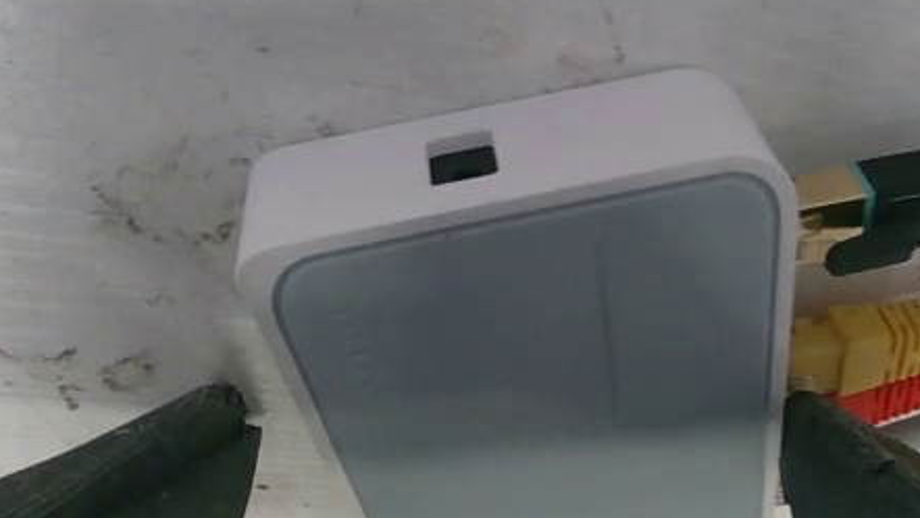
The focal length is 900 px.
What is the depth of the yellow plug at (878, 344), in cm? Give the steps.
Physical span ≈ 1.3 cm
Endpoints: (875, 305), (882, 384)
Span in pixels = sqrt((882 - 875)^2 + (384 - 305)^2) = 79 px
Depth = focal length * physical span / span in pixels = 900 * 1.3 / 79 = 14.8 cm
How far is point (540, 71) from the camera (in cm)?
11.9
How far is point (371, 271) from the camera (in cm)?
10.9
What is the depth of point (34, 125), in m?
0.113
